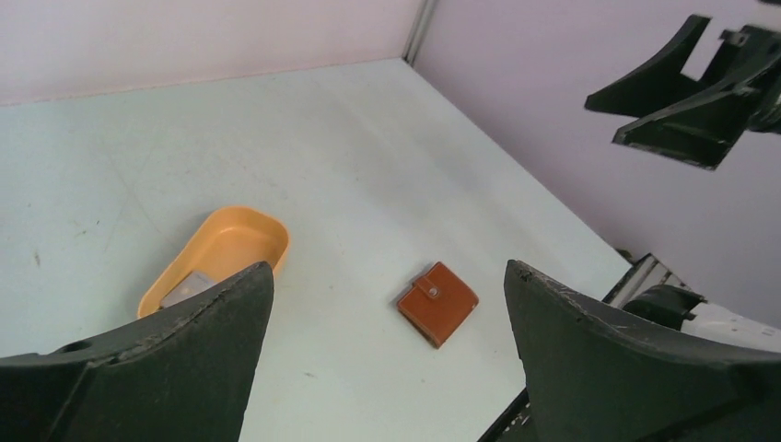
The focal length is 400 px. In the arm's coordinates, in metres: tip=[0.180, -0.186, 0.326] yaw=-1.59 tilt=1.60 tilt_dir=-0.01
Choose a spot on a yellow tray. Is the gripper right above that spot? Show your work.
Yellow tray: at (239, 238)
Spot straight below the gripper: below the image
Offset right in the image ~ -0.104 m
Offset up in the image ~ 0.234 m
Image right, in the arm's axes = (cos(yaw), sin(yaw)) = (cos(-1.59), sin(-1.59)) = (-0.019, -1.000)
Image up, in the arm's axes = (-sin(yaw), cos(yaw)) = (1.000, -0.019)
Move = offset right * image right + offset up * image up = -0.104 * (-0.019, -1.000) + 0.234 * (1.000, -0.019) = (0.236, 0.100) m
Goal = tip + move = (0.180, -0.186) + (0.236, 0.100) = (0.416, -0.086) m
Distance to move = sqrt(0.236**2 + 0.100**2) = 0.256 m
Lined up (within 0.02 m)? 0.256 >= 0.02, so no
